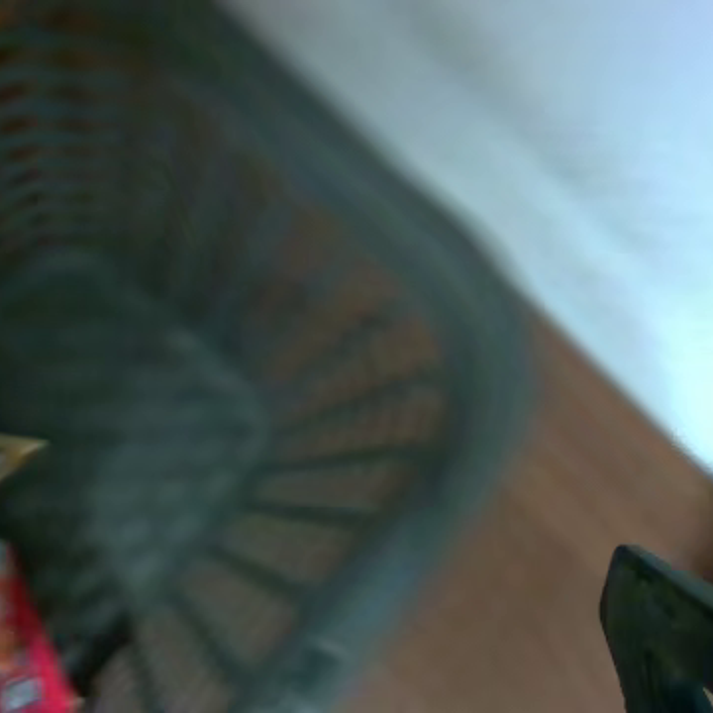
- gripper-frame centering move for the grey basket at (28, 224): Left by 18.3 cm; down by 4.0 cm
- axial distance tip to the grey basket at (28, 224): 36.8 cm
